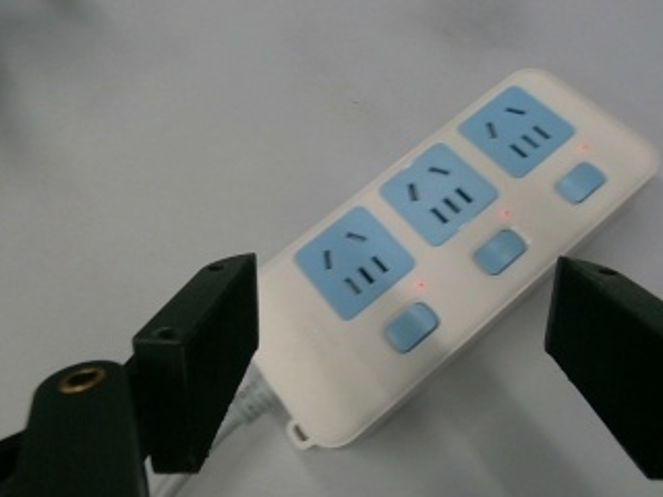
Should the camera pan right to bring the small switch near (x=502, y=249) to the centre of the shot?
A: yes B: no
A
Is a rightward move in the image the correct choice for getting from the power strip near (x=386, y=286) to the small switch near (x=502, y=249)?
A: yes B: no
A
